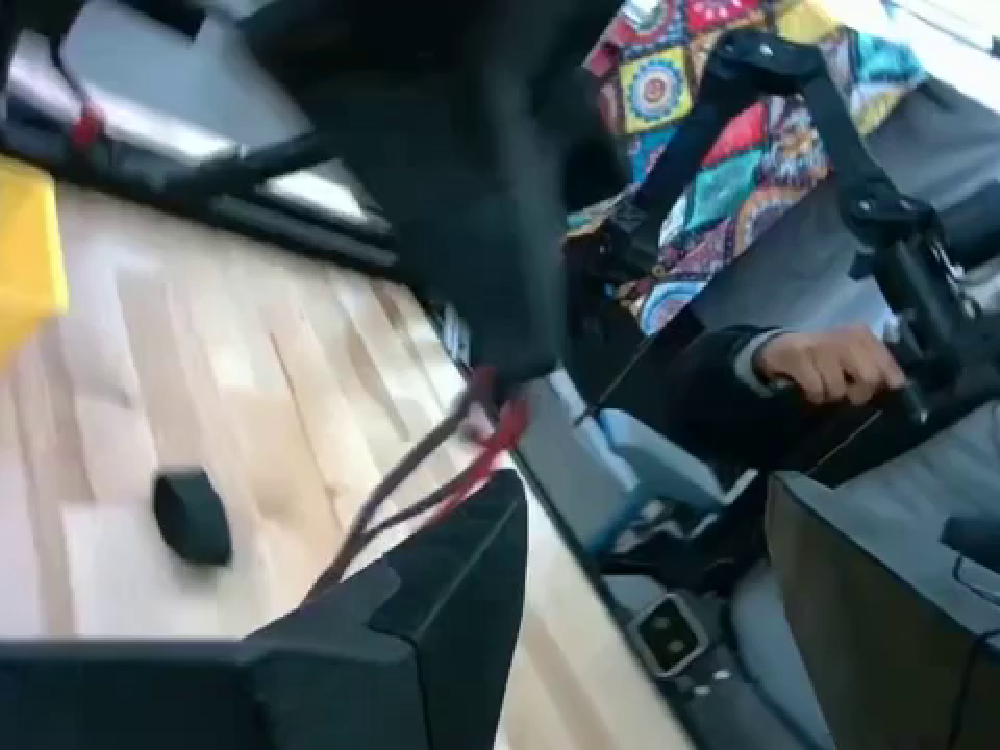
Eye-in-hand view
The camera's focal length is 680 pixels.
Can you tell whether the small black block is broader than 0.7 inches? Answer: Yes
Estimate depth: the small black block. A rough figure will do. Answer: It's about 12 inches away.
